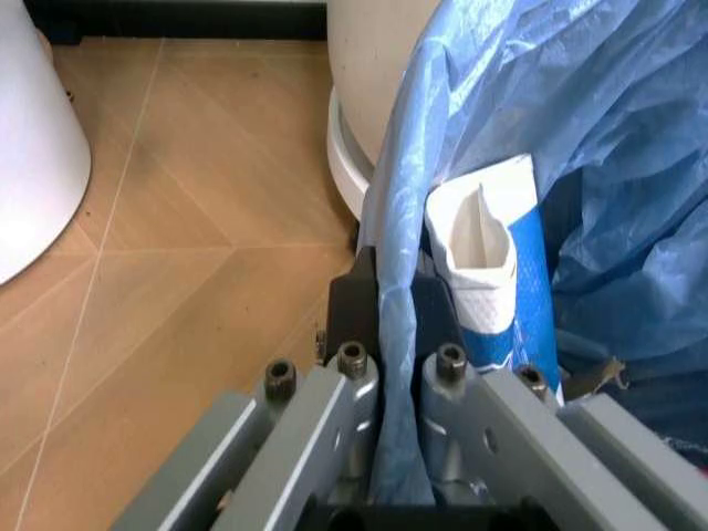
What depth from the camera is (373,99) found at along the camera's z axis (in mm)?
379

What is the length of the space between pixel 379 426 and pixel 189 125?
0.679 metres

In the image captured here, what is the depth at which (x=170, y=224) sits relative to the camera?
22.19 inches

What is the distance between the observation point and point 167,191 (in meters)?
0.590

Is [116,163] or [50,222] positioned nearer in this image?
[50,222]

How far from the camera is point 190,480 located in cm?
6.6

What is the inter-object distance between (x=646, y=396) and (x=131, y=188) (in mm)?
672

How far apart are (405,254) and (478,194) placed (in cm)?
7.8

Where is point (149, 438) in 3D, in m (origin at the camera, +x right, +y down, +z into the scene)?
(-0.239, 0.152, 0.425)

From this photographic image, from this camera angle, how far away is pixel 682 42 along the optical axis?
152mm

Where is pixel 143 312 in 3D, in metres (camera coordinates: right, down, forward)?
(-0.288, 0.046, 0.495)

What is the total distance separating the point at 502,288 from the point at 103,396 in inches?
19.16

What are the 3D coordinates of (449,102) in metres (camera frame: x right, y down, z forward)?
(0.036, -0.045, 0.130)

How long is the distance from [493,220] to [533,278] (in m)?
0.048

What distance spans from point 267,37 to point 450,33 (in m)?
0.790

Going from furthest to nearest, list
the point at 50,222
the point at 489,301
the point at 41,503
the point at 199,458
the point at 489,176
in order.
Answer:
the point at 50,222
the point at 41,503
the point at 489,176
the point at 489,301
the point at 199,458

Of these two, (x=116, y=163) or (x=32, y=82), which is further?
(x=116, y=163)

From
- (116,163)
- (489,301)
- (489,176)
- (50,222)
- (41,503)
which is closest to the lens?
(489,301)

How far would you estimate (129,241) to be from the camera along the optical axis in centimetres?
54.3

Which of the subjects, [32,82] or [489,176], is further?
[32,82]

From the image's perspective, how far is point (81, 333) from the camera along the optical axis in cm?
47.5

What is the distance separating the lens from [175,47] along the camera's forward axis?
75.5 cm

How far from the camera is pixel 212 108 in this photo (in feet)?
2.233
